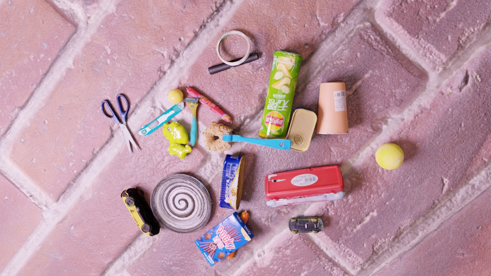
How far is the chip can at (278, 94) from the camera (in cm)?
86.8
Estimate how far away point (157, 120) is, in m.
0.95
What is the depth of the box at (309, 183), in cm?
91.6
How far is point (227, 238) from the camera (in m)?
0.96
